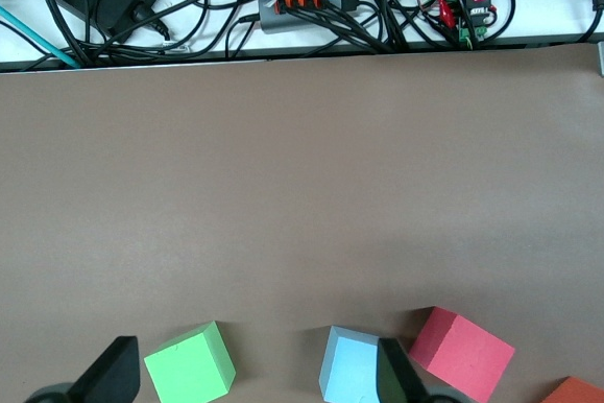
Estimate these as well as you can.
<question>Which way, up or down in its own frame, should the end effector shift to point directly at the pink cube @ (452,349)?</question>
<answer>down</answer>
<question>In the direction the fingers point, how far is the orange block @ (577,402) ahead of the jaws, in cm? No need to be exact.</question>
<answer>21 centimetres</answer>
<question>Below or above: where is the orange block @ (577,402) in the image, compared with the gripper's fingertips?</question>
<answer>below</answer>
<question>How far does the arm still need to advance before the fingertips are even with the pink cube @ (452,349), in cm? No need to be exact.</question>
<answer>20 centimetres</answer>
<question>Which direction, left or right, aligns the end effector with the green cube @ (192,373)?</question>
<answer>left</answer>
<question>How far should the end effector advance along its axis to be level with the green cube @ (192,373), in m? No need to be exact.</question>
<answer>0.20 metres</answer>
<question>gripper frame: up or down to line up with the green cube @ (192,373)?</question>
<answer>down</answer>
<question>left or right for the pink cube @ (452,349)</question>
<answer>right</answer>
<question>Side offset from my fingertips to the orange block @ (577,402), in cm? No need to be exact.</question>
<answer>right: 30 centimetres</answer>
